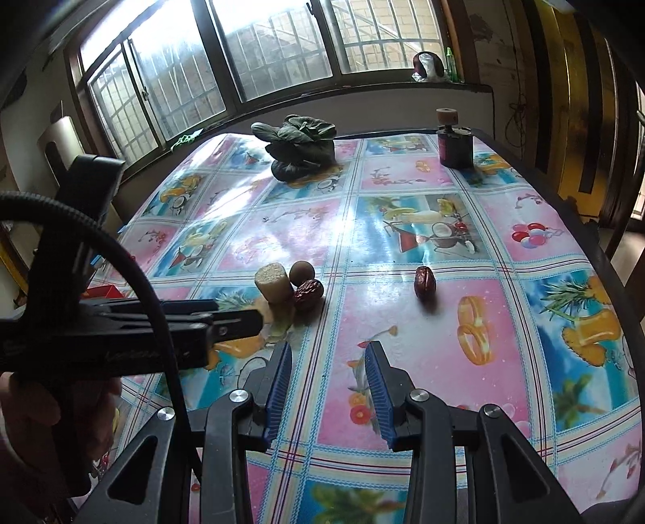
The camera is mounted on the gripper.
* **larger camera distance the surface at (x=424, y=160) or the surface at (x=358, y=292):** the surface at (x=424, y=160)
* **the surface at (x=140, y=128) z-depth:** 128.0 cm
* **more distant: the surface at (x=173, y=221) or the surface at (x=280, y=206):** the surface at (x=173, y=221)
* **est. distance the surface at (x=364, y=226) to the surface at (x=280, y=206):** 14.0 cm
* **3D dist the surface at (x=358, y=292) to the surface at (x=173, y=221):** 39.4 cm
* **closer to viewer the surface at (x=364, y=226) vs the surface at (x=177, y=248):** the surface at (x=364, y=226)
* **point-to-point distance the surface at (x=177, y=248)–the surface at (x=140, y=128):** 197.8 cm
